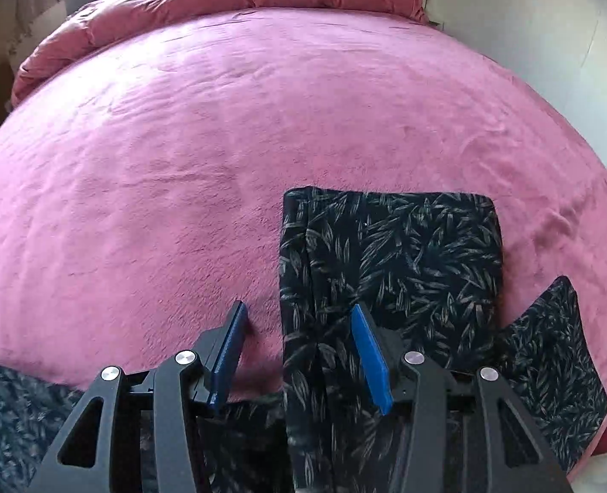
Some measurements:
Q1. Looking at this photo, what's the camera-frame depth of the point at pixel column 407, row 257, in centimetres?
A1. The camera is 12.8 cm from the point at pixel column 407, row 257.

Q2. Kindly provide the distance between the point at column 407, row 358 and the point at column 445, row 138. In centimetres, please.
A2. About 21.0 cm, straight-line.

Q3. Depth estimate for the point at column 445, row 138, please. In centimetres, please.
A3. 20.4 cm.

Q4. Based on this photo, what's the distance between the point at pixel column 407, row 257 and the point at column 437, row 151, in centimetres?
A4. Roughly 12.2 cm.

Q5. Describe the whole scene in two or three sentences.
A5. A pink, slightly wrinkled fabric surface fills most of the view, with a puffy pink roll of material along its far edge. Dark fabric with a pale leaf-like print lies on it in the foreground, with one part forming a flat panel and another a pointed corner. Two black gripper fingers with blue inner pads extend in from the bottom, and a pale surface is visible at the upper right.

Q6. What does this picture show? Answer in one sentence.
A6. Two black gripper jaws with blue pads reach toward dark leaf-patterned fabric lying on a pink, soft-looking surface.

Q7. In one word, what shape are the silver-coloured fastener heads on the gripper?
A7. Round

